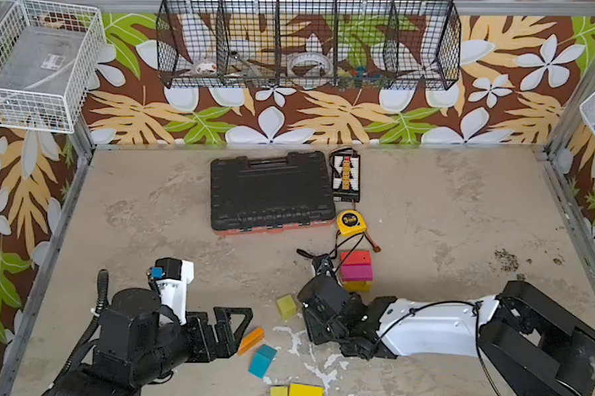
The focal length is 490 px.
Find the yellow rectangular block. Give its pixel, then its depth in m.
(311, 395), 0.844 m
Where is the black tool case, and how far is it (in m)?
(292, 193), 1.092 m
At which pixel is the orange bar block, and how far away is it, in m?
(253, 339), 0.891 m
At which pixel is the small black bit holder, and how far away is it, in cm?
(345, 163), 117.7 cm
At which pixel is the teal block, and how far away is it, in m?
(263, 358), 0.871 m
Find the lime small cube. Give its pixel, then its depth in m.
(281, 395), 0.831 m
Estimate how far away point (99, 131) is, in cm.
123.3
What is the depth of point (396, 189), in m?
1.14
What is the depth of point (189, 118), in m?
1.20
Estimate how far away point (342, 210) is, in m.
1.07
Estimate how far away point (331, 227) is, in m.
1.07
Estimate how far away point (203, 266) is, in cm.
101.8
